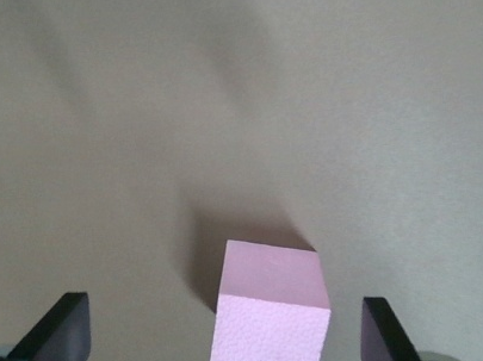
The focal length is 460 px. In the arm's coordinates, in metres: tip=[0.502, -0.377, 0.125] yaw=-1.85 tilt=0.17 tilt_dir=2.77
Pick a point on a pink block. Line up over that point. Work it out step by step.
Pink block: at (268, 333)
Going straight down, the gripper lands at: (241, 191)
Error right in the picture ≈ 0.015 m
Error up in the picture ≈ -0.057 m
Picture right, in the arm's axes = (cos(yaw), sin(yaw)) = (cos(-1.85), sin(-1.85)) = (-0.276, -0.961)
Picture up, in the arm's axes = (-sin(yaw), cos(yaw)) = (0.961, -0.276)
Move = error right * picture right + error up * picture up = 0.015 * (-0.276, -0.961) + (-0.057) * (0.961, -0.276) = (-0.059, 0.001) m
New position = tip + move = (0.502, -0.377) + (-0.059, 0.001) = (0.443, -0.376) m
Distance to move = sqrt((-0.059)^2 + 0.001^2) = 0.059 m
Lined up to begin with (within 0.02 m)? 0.059 >= 0.02, so no
